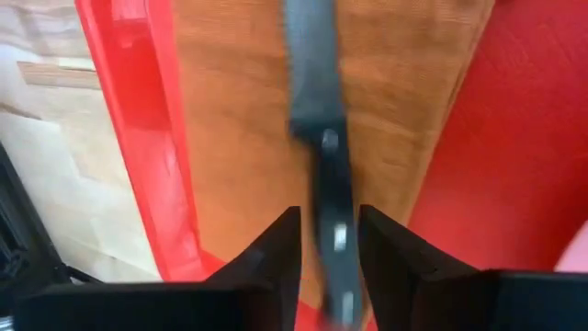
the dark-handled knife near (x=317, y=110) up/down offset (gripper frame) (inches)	up by 1.4
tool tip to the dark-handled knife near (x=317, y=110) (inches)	1.6
